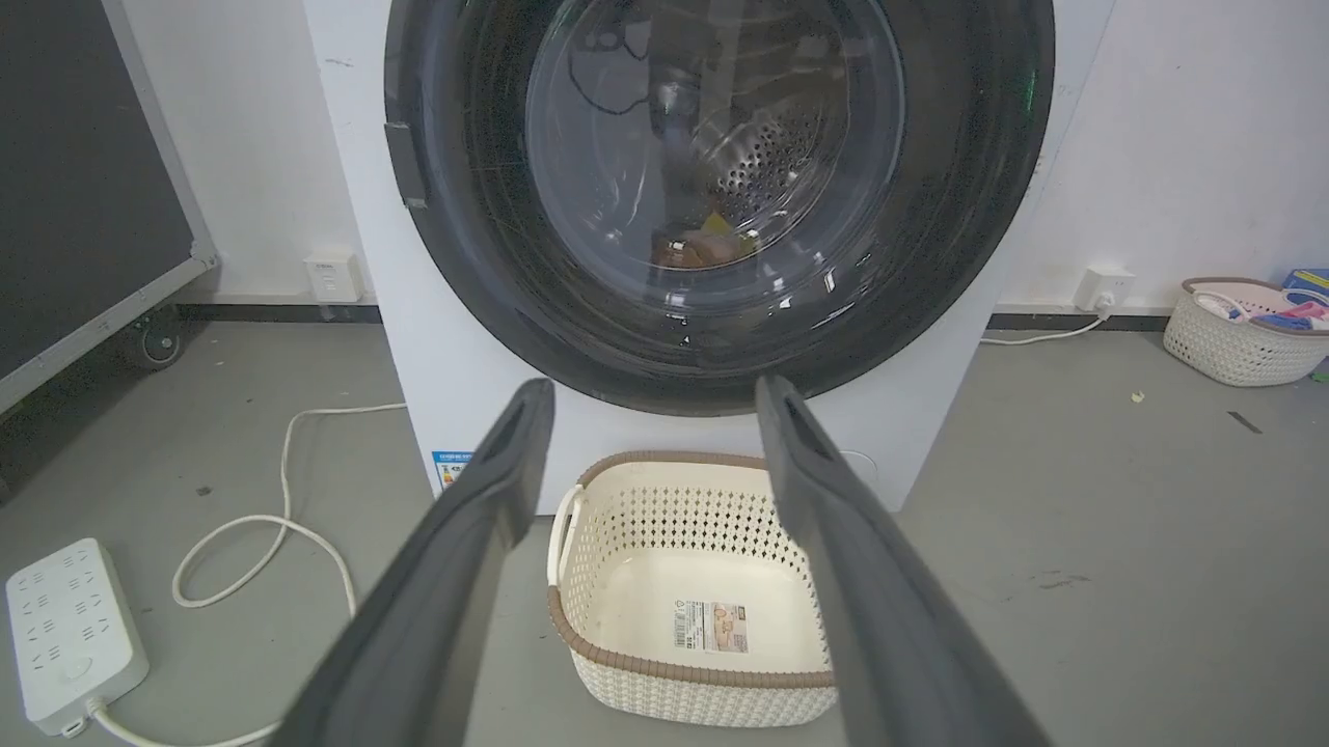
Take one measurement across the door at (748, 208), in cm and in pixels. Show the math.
Actual span ≈ 48.7 cm
Endpoints: (410, 208), (1018, 208)
Span in the image = 1018 - 410 = 608 px
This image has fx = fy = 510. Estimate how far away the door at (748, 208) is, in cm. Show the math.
Depth = focal length × actual span / span in the image = 510 × 48.7 / 608 = 40.9 cm
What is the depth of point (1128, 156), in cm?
95.4
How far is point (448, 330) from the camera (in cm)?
49.9
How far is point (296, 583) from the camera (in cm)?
60.1
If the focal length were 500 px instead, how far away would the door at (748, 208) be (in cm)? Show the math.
Depth = focal length × actual span / span in the image = 500 × 48.7 / 608 = 40.0 cm
